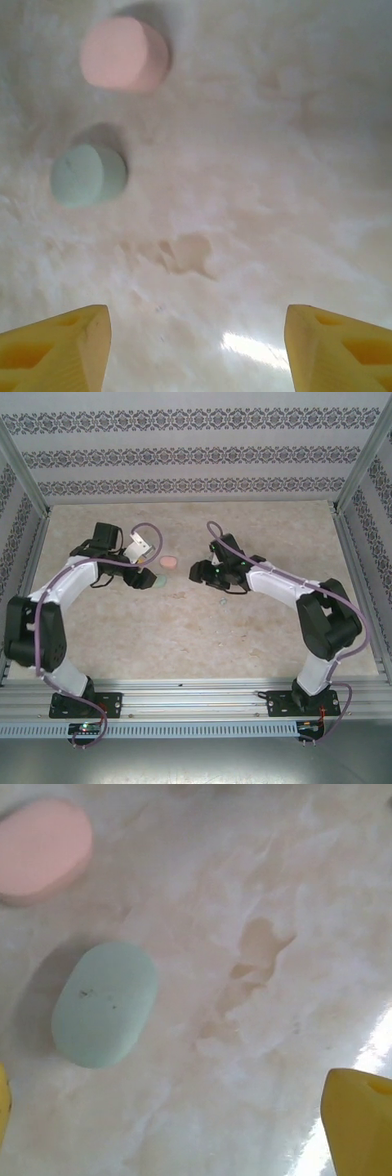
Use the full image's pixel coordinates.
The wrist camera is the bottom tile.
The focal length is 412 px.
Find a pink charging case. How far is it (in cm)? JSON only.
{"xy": [35, 849], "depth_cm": 19.7}
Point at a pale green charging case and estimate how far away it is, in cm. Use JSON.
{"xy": [105, 1004], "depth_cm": 18.3}
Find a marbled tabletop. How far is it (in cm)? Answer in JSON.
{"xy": [286, 944], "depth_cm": 23.2}
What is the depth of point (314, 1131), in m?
0.209
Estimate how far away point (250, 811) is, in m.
0.250
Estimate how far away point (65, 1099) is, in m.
0.196
